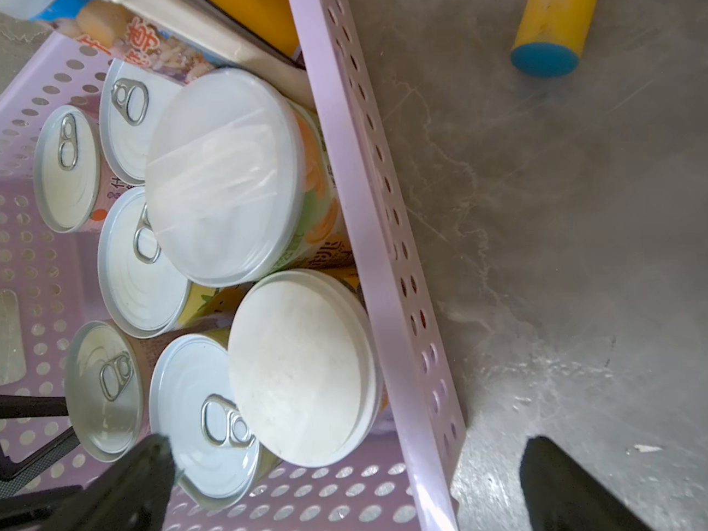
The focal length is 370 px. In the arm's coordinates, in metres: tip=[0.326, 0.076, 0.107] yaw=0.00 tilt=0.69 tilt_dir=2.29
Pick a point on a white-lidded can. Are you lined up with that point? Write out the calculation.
White-lidded can: at (297, 370)
Where the gripper would land, going straight down: (387, 410)
Gap right in the image ≈ -0.033 m
Gap up in the image ≈ 0.008 m
Image right, in the arm's axes = (cos(yaw), sin(yaw)) = (cos(0.00), sin(0.00)) = (1.000, 0.000)
Image up, in the arm's axes = (-sin(yaw), cos(yaw)) = (0.000, 1.000)
Move = gap right × image right + gap up × image up = -0.033 × (1.000, 0.000) + 0.008 × (0.000, 1.000) = (-0.033, 0.008) m
Goal = tip + move = (0.326, 0.076) + (-0.033, 0.008) = (0.293, 0.084) m
Length of the move = √((-0.033)² + 0.008²) = 0.034 m
Lined up (within 0.02 m)? 0.034 ≥ 0.02, so no
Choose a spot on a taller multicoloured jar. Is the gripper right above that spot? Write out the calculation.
Taller multicoloured jar: at (122, 36)
Where the gripper would land, going straight down: (387, 410)
Gap right in the image ≈ -0.072 m
Gap up in the image ≈ 0.114 m
Image right, in the arm's axes = (cos(yaw), sin(yaw)) = (cos(0.00), sin(0.00)) = (1.000, 0.000)
Image up, in the arm's axes = (-sin(yaw), cos(yaw)) = (0.000, 1.000)
Move = gap right × image right + gap up × image up = -0.072 × (1.000, 0.000) + 0.114 × (0.000, 1.000) = (-0.072, 0.114) m
Goal = tip + move = (0.326, 0.076) + (-0.072, 0.114) = (0.254, 0.190) m
Length of the move = √((-0.072)² + 0.114²) = 0.135 m
Lined up (within 0.02 m)? 0.135 ≥ 0.02, so no
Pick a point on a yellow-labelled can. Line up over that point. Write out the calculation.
Yellow-labelled can: at (202, 427)
Where the gripper would land, going straight down: (387, 410)
Gap right in the image ≈ -0.098 m
Gap up in the image ≈ -0.029 m
Image right, in the arm's axes = (cos(yaw), sin(yaw)) = (cos(0.00), sin(0.00)) = (1.000, 0.000)
Image up, in the arm's axes = (-sin(yaw), cos(yaw)) = (0.000, 1.000)
Move = gap right × image right + gap up × image up = -0.098 × (1.000, 0.000) + (-0.029) × (0.000, 1.000) = (-0.098, -0.029) m
Goal = tip + move = (0.326, 0.076) + (-0.098, -0.029) = (0.228, 0.047) m
Length of the move = √((-0.098)² + (-0.029)²) = 0.102 m
Lined up before moving (within 0.02 m)? 0.102 ≥ 0.02, so no
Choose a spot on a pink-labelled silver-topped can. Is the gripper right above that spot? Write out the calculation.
Pink-labelled silver-topped can: at (105, 392)
Where the gripper would land, going straight down: (387, 410)
Gap right in the image ≈ -0.186 m
Gap up in the image ≈ -0.029 m, ignoring height (the point only appears above the landing spot because of the viewpoint)
Image right, in the arm's axes = (cos(yaw), sin(yaw)) = (cos(0.00), sin(0.00)) = (1.000, 0.000)
Image up, in the arm's axes = (-sin(yaw), cos(yaw)) = (0.000, 1.000)
Move = gap right × image right + gap up × image up = -0.186 × (1.000, 0.000) + (-0.029) × (0.000, 1.000) = (-0.186, -0.029) m
Goal = tip + move = (0.326, 0.076) + (-0.186, -0.029) = (0.140, 0.047) m
Length of the move = √((-0.186)² + (-0.029)²) = 0.188 m
Lined up (within 0.02 m)? 0.188 ≥ 0.02, so no
